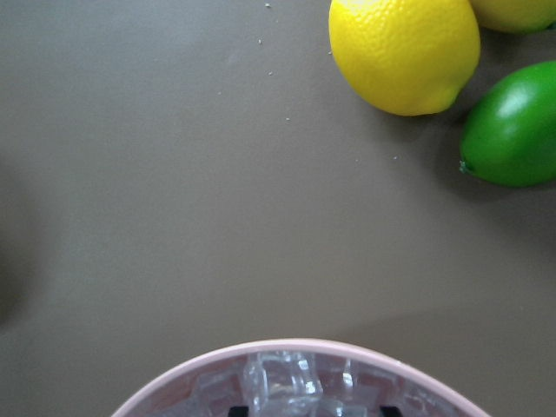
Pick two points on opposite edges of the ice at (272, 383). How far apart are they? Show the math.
Actual size ≈ 3.3 cm
Endpoints: (242, 383), (320, 383)
Apparent size = 320 − 242 = 78 px
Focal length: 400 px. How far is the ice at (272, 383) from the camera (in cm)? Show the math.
Depth = focal length × actual size ÷ apparent size = 400 × 3.3 ÷ 78 = 16.9 cm
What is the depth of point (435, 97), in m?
0.195
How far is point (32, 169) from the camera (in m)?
0.289
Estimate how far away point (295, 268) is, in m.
0.245
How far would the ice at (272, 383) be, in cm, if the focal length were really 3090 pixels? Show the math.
Depth = focal length × actual size ÷ apparent size = 3090 × 3.3 ÷ 78 = 130.7 cm
